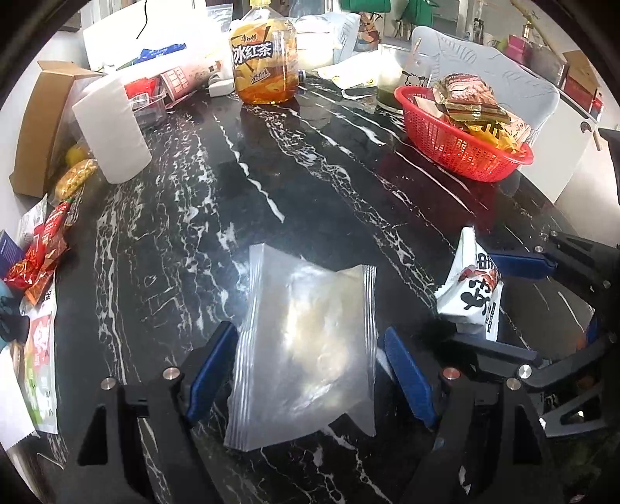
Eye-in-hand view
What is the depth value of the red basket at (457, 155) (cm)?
Approximately 17.5 cm.
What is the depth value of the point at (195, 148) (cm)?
Approximately 23.9 cm.
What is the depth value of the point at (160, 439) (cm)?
Approximately 4.1 cm.
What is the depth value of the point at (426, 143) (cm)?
Approximately 19.8 cm.
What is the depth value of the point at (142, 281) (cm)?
Approximately 14.0 cm.
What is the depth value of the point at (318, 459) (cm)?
Approximately 8.5 cm.
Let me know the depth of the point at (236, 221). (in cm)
About 16.7 cm.
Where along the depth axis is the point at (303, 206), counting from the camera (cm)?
That's 17.4 cm.
